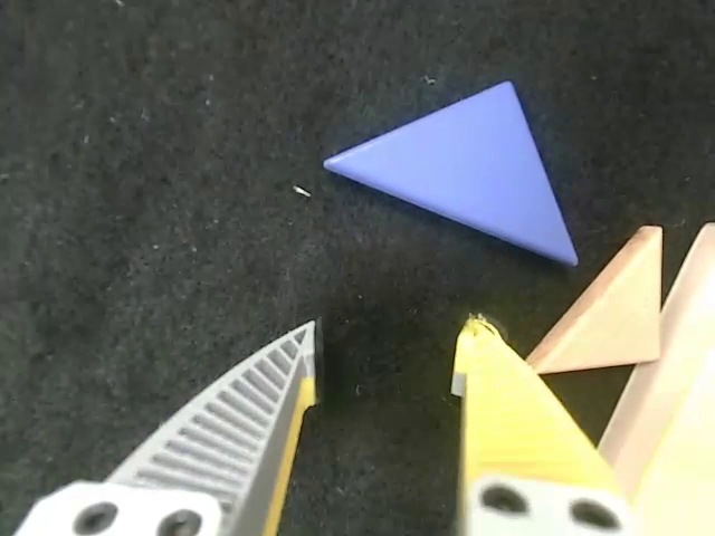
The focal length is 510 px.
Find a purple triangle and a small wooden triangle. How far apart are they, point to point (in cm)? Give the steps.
Purple triangle: pixel (469, 172), depth ≈ 11.7 cm
Small wooden triangle: pixel (609, 318), depth ≈ 12.7 cm
Offset across the image ≈ 5.1 cm
Depth offset = 12.7 - 11.7 = 1.0 cm
Straight-line distance = √(offset across the image² + depth offset²) = √(5.1² + 1.0²) = 5.2 cm
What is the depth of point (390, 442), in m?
0.133
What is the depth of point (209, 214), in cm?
12.3
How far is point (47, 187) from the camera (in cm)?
12.0
